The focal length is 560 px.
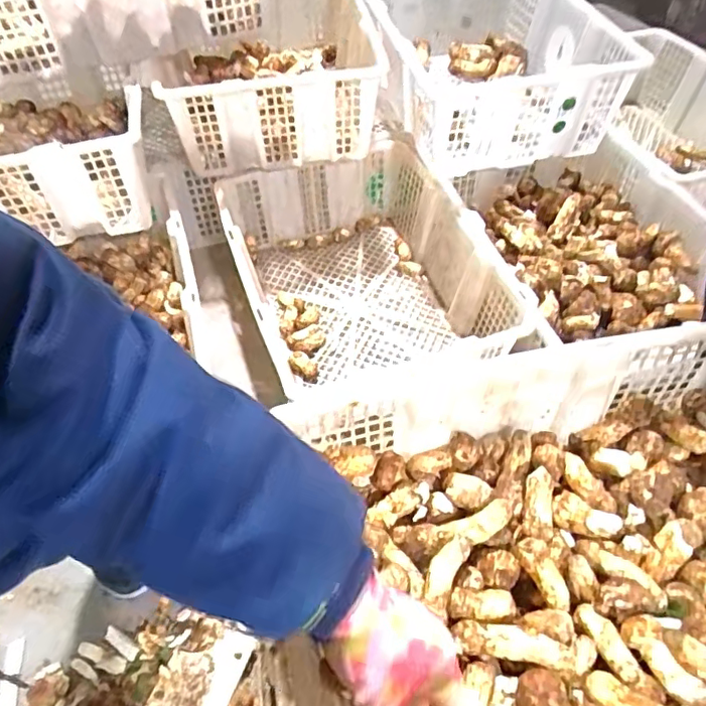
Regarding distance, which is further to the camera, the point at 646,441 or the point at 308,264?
the point at 308,264

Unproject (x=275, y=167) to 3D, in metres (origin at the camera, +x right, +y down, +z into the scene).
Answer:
(-0.132, -0.315, 0.948)

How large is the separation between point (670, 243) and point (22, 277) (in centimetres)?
90.5

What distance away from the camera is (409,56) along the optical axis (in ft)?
2.843

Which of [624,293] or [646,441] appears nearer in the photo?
[646,441]

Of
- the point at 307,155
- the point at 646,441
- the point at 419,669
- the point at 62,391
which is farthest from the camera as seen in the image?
the point at 307,155

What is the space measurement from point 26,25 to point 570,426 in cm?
87.0

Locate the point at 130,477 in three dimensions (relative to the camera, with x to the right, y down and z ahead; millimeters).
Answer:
(-112, 63, 281)

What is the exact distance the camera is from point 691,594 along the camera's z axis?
48.0 cm

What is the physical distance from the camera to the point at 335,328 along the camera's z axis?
930 mm

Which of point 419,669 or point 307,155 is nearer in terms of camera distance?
point 419,669

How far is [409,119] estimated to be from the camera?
3.387 feet

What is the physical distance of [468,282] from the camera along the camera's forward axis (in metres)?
0.848

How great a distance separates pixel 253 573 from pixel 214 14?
844mm

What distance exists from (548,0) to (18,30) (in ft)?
2.943

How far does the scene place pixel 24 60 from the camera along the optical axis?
0.785m

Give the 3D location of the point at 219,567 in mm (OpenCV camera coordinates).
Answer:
(-72, 114, 301)

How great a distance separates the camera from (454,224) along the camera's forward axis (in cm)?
87.6

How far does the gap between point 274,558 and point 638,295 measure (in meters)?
0.726

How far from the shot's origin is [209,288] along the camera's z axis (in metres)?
0.968

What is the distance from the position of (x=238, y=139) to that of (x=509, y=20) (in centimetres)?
60.2

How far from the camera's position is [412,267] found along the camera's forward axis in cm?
100.8

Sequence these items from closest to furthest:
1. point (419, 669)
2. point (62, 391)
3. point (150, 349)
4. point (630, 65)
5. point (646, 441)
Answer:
point (62, 391) → point (150, 349) → point (419, 669) → point (646, 441) → point (630, 65)
